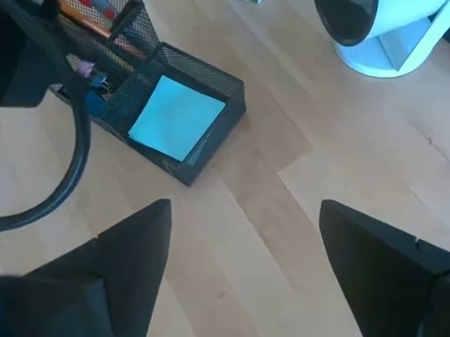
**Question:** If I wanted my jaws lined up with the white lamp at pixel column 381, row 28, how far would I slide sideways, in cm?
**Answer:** 11.1 cm to the right, roughly.

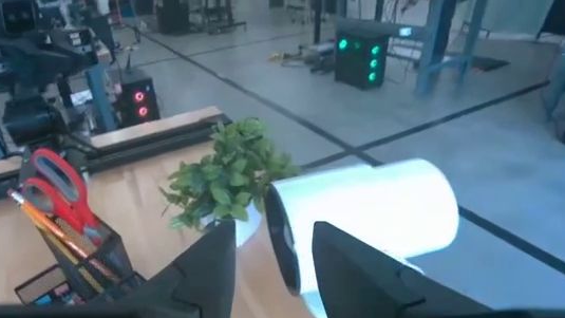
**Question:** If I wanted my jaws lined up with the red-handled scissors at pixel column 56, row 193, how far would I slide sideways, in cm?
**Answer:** 21.8 cm to the left, roughly.

